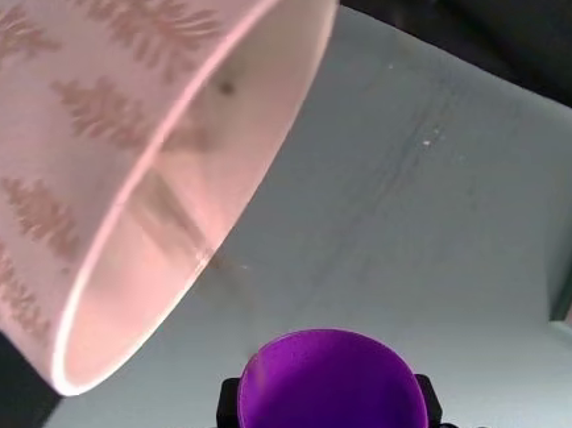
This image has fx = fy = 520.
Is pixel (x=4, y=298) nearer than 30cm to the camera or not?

Yep.

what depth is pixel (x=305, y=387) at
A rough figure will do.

16cm.

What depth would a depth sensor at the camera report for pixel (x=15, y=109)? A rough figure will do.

9cm.

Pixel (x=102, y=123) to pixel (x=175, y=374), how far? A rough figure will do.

68cm.

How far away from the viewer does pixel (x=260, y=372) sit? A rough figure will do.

16cm.

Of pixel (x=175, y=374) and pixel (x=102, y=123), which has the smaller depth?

Pixel (x=102, y=123).

